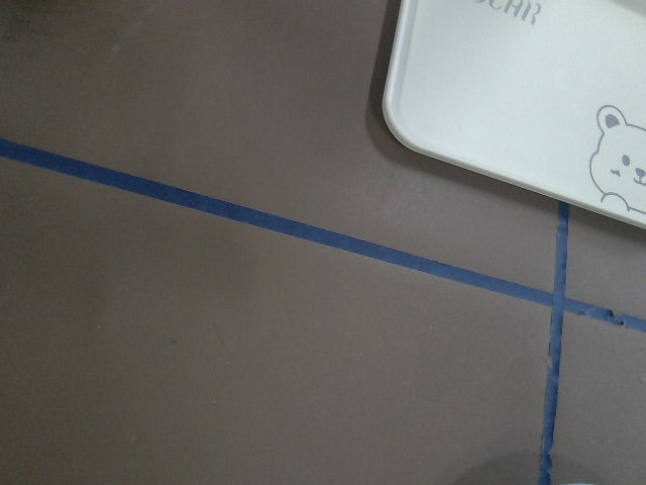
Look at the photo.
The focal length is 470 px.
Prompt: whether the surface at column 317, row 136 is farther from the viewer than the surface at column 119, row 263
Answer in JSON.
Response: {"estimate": true}

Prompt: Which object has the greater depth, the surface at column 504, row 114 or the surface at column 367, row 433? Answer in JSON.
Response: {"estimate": "surface at column 504, row 114"}

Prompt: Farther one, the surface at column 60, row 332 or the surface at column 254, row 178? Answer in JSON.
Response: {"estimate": "surface at column 254, row 178"}

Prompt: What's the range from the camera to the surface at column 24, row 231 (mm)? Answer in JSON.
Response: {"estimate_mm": 254}

